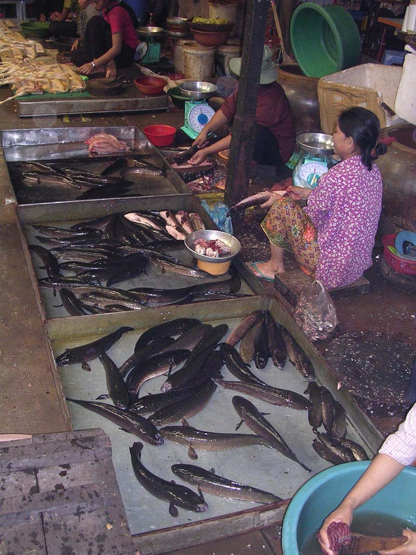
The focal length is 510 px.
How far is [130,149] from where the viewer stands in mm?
7328

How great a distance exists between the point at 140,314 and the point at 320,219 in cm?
170

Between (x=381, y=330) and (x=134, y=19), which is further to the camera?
(x=134, y=19)

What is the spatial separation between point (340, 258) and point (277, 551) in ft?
7.47

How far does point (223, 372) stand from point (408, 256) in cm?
225

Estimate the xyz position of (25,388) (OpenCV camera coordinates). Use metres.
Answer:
(-1.25, 0.76, 3.51)

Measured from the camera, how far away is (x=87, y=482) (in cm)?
179

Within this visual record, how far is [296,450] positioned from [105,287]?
2016mm

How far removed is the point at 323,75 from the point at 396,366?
537cm

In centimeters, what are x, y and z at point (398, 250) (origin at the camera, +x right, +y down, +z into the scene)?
(179, -25, 484)

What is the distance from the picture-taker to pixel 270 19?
912 centimetres

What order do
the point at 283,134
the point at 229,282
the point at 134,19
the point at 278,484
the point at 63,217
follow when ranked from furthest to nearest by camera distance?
the point at 134,19
the point at 283,134
the point at 63,217
the point at 229,282
the point at 278,484

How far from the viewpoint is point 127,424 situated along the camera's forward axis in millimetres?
3152

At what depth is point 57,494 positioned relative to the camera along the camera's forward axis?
172 centimetres

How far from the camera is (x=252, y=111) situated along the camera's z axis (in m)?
5.11

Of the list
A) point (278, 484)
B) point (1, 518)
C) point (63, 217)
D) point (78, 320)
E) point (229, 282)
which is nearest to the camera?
point (1, 518)

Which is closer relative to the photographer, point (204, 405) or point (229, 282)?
point (204, 405)

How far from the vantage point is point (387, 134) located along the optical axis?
224 inches

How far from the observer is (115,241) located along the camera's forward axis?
497 centimetres

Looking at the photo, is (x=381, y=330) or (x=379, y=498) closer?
(x=379, y=498)

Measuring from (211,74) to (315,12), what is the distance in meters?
2.94

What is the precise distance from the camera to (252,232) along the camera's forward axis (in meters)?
5.65

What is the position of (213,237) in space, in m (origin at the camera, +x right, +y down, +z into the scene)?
(0.05, -0.38, 4.91)
